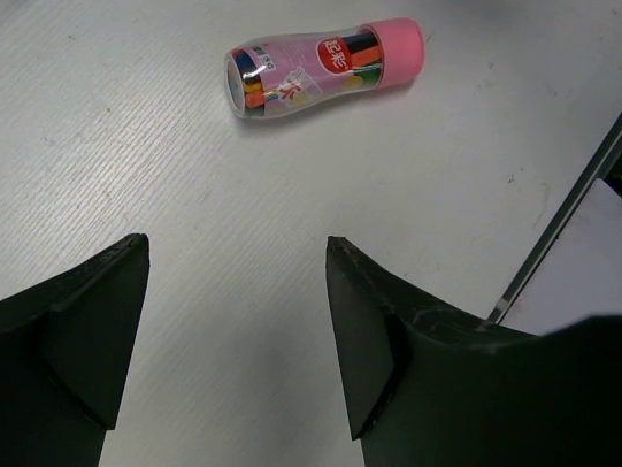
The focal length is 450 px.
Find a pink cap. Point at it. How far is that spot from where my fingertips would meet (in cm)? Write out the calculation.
Where the fingertips would meet: pixel (234, 246), depth ~ 14.9 cm
Pink cap: pixel (399, 35), depth ~ 28.3 cm
Ahead = object depth - fingertip depth = 28.3 - 14.9 = 13.4 cm
Right of the fingertips ~ 9.9 cm
Down from the fingertips ~ -11.8 cm
Distance = sqrt(ahead**2 + right**2 + down**2) = sqrt(13.4**2 + 9.9**2 + (-11.8)**2) = 20.4 cm
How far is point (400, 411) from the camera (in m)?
0.075
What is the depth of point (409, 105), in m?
0.323
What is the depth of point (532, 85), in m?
0.340
